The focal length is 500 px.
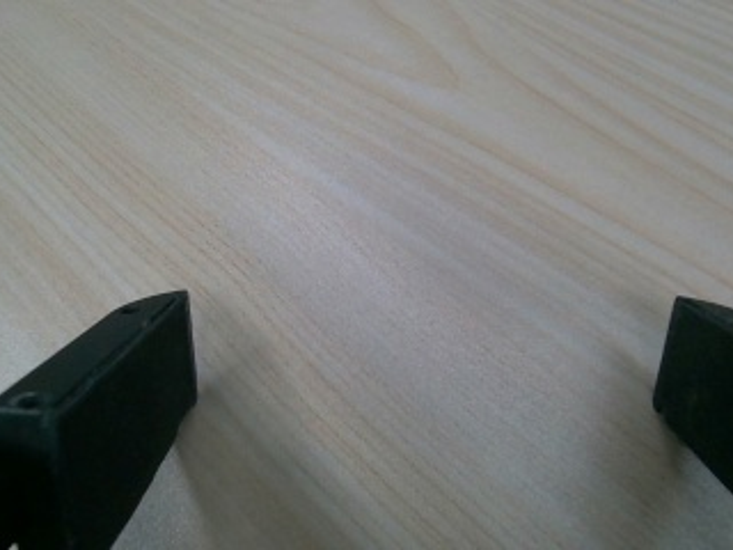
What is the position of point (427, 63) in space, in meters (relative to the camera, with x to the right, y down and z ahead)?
(0.017, -0.061, 0.142)

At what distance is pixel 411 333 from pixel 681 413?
0.05 metres

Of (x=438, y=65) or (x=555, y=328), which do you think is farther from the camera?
(x=438, y=65)

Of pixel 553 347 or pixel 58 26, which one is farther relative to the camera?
pixel 58 26

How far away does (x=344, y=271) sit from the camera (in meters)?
0.11

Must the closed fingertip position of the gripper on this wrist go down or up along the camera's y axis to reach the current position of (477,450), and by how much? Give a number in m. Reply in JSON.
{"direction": "down", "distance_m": 0.027}

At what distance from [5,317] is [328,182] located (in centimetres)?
7.7

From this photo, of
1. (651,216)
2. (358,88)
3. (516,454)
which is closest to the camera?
(516,454)

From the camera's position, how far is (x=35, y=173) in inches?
4.95

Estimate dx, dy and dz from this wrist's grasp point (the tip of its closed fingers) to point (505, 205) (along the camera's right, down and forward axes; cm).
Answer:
(2.3, -2.3, 0.7)

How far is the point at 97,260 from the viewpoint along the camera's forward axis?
0.374ft

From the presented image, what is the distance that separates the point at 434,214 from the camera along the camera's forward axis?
0.388ft

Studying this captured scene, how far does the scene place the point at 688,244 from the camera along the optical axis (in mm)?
114

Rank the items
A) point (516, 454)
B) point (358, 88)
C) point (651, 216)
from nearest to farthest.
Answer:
point (516, 454) → point (651, 216) → point (358, 88)

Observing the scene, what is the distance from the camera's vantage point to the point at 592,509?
0.09 meters

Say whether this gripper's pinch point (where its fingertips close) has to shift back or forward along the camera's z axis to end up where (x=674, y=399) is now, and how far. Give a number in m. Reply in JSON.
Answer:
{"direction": "back", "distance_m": 0.031}

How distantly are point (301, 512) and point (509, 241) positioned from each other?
2.83 inches

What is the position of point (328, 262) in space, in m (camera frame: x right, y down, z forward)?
(-0.008, -0.003, 0.113)

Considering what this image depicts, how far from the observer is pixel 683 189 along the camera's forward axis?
121 millimetres

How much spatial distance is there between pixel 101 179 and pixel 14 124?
34 millimetres

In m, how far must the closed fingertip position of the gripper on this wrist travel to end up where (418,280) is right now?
0.006

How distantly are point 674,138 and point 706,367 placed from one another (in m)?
0.08

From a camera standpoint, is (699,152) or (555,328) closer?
(555,328)

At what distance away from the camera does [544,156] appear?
0.13 meters

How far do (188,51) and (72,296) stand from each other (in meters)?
0.08

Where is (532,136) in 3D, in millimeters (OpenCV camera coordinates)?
(43, -36, 129)

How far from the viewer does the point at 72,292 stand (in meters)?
0.11
